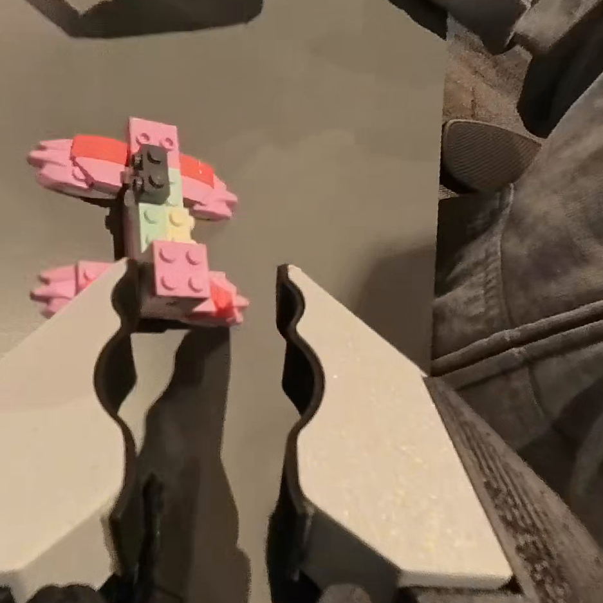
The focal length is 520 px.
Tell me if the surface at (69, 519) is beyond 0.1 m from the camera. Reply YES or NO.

NO

